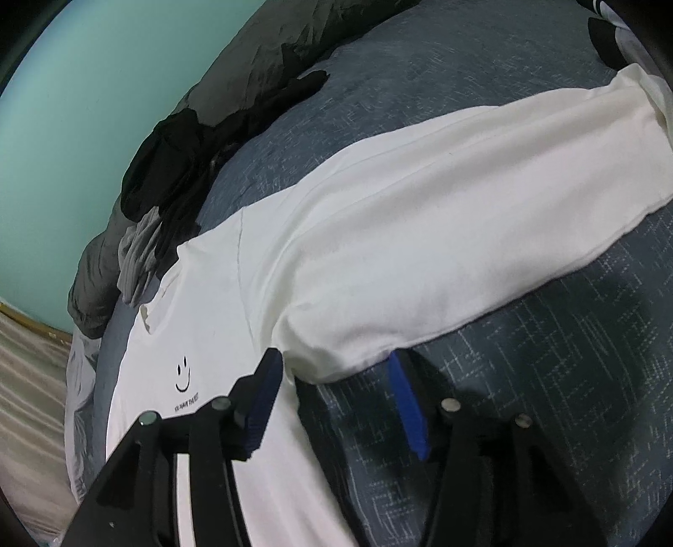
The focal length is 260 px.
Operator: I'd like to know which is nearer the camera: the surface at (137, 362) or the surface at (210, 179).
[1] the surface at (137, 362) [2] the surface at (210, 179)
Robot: 1
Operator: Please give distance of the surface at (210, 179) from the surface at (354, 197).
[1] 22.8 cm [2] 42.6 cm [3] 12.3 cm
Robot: 2
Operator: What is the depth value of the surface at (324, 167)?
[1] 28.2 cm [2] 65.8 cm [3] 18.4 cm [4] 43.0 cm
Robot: 3
